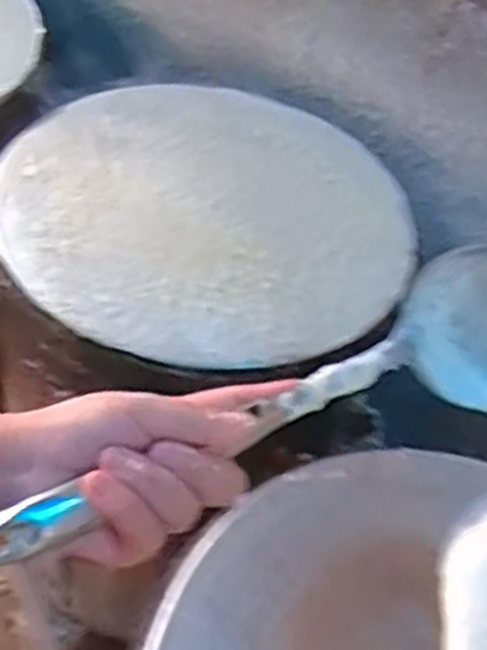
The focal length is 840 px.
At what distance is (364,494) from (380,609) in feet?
0.267

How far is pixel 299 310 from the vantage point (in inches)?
26.56

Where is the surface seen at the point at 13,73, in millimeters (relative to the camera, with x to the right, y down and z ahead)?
(-233, -255, 820)

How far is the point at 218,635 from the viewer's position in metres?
0.529

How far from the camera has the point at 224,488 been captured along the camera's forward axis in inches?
15.93

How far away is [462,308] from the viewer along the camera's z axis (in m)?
0.503

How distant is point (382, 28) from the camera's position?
858 millimetres

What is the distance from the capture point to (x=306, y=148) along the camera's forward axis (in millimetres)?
841

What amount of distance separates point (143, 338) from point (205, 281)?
7.5 cm

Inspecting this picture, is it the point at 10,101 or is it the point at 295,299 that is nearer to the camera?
the point at 295,299

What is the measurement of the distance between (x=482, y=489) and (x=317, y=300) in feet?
0.605

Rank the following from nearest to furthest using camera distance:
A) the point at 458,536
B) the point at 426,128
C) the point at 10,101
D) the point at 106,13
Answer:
the point at 458,536, the point at 10,101, the point at 426,128, the point at 106,13

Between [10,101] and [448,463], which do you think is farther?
[10,101]

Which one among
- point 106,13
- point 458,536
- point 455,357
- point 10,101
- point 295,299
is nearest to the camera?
point 455,357

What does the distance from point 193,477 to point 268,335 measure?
270mm

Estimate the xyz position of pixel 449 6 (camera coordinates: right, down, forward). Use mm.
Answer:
(203, -315, 810)

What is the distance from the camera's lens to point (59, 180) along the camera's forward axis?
745mm

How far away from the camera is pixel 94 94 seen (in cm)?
84.1

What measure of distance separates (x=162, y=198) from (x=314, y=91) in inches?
12.43

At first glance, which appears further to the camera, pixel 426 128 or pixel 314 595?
pixel 426 128

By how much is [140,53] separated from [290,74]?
0.230 metres

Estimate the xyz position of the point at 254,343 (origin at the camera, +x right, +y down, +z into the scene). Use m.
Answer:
(0.008, 0.013, 0.650)

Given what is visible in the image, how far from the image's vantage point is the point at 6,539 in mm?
366
